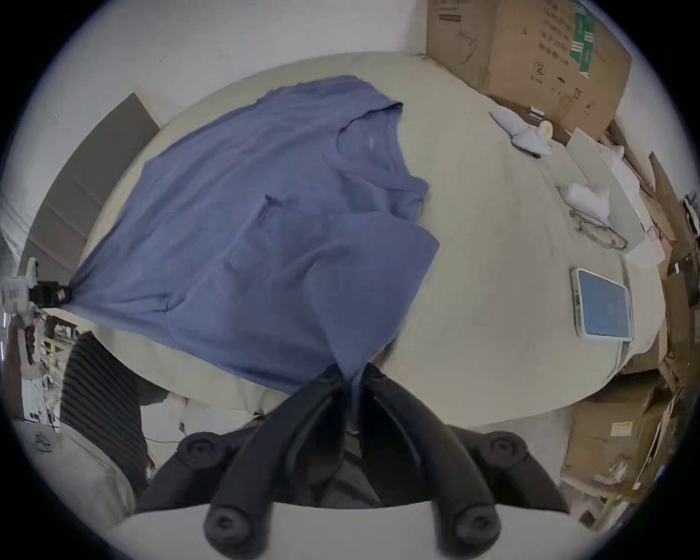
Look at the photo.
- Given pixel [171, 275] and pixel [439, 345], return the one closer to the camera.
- pixel [439, 345]
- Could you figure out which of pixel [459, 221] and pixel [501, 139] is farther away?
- pixel [501, 139]
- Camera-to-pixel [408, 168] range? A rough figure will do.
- 19 cm
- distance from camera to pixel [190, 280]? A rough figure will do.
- 17 cm
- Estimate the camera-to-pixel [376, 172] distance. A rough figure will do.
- 19 cm
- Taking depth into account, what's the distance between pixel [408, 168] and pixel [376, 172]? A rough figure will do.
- 4 cm
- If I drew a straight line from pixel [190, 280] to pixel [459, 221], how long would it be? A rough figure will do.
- 26 cm
